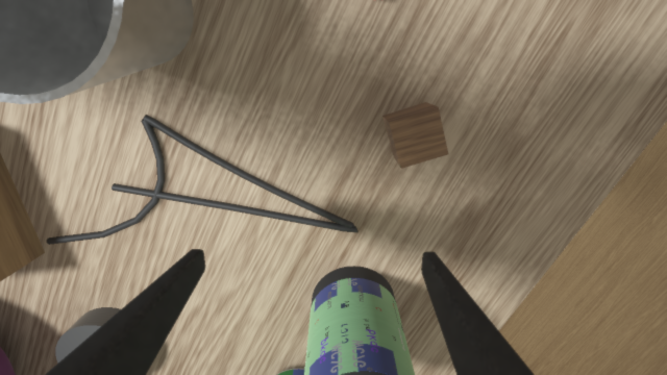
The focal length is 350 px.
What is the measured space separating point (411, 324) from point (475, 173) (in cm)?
12.1

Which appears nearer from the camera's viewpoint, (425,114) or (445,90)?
(425,114)

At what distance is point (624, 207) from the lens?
1237 mm

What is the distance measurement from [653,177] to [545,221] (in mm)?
1352

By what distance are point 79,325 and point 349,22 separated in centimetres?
26.4

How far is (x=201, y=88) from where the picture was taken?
0.207 m

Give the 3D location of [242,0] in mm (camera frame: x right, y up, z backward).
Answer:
(-50, 102, -192)

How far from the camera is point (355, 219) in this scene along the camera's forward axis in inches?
9.25

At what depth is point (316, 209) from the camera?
22.8cm

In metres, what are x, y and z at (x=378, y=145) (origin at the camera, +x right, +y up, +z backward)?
(0.028, 0.026, -0.218)

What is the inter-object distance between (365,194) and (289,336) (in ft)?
0.415

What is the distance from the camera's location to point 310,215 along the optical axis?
0.767 feet

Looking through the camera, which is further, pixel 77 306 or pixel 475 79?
pixel 77 306

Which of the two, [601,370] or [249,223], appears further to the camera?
[601,370]

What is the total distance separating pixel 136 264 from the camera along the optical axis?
0.808 feet

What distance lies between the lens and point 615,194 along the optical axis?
1.221 m

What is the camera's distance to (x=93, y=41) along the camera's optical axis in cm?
18.7
